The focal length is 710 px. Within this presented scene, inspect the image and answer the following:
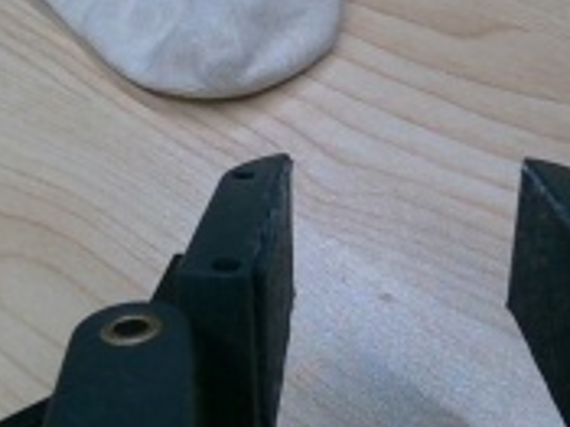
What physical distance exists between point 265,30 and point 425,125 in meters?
0.05

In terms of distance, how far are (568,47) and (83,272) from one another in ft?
0.43

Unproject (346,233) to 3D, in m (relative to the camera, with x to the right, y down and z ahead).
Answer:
(0.013, 0.004, 0.147)

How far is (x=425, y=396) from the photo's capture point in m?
0.12

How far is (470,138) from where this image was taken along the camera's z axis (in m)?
0.16

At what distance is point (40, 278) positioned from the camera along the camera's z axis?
0.14m

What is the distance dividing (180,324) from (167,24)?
12.3cm

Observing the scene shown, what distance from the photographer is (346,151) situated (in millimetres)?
160

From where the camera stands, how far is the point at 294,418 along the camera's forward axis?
12.4 cm

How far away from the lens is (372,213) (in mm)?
149

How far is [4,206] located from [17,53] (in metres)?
0.05

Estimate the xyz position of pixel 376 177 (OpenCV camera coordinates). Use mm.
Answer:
(20, -8, 155)

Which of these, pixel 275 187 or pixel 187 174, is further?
pixel 187 174

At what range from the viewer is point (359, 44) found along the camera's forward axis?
182mm

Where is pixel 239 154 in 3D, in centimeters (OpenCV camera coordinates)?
(-1.0, -1.3, 16.1)

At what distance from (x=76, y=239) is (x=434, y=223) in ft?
0.24

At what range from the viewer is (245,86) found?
0.17m

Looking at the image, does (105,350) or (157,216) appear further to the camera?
(157,216)

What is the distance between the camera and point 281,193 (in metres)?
0.10

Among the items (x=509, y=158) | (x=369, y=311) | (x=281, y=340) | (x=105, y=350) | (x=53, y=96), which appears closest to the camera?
(x=105, y=350)

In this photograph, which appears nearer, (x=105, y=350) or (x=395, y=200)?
(x=105, y=350)

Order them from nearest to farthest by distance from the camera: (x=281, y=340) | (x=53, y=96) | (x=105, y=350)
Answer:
(x=105, y=350) < (x=281, y=340) < (x=53, y=96)
